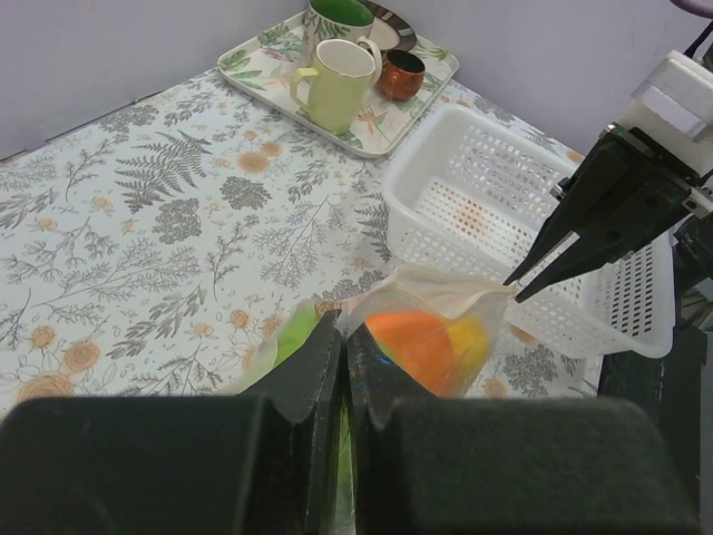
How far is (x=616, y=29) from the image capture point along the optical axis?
2.436ft

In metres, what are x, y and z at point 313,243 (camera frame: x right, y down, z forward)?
(-0.041, -0.034, 0.532)

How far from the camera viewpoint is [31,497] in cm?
2.9

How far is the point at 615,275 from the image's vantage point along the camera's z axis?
590 millimetres

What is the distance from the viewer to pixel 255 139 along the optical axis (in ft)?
2.009

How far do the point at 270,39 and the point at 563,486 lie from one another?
858mm

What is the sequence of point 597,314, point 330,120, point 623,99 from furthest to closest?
point 623,99 → point 330,120 → point 597,314

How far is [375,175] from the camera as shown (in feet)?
2.088

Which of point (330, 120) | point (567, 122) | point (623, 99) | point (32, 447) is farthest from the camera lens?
point (567, 122)

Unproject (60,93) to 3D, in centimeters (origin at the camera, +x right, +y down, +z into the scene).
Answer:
(-33.9, -21.1, 51.1)

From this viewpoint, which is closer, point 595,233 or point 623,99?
point 595,233

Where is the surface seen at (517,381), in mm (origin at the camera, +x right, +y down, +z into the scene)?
(194, 125, 496)

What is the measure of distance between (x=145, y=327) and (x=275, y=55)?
1.766 ft

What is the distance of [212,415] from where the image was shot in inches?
1.29

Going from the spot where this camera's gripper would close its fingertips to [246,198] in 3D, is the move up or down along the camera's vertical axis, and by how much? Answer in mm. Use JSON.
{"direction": "up", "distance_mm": 109}

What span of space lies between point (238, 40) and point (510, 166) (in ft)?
1.610

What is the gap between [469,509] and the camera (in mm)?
29

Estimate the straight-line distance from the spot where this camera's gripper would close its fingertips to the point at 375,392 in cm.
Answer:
6.9

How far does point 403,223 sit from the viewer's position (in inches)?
18.87

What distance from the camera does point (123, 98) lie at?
0.590 meters

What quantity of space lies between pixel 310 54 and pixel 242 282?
41.5 centimetres

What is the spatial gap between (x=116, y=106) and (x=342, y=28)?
1.101 ft

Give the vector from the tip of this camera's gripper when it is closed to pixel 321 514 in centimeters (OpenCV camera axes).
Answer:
(-0.3, 2.0, -8.1)

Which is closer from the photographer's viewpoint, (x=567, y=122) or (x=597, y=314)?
(x=597, y=314)

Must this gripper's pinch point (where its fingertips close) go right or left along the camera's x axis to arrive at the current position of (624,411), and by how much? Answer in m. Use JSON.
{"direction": "right", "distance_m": 0.023}

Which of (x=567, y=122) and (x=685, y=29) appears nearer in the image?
(x=685, y=29)

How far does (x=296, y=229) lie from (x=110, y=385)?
0.863 ft
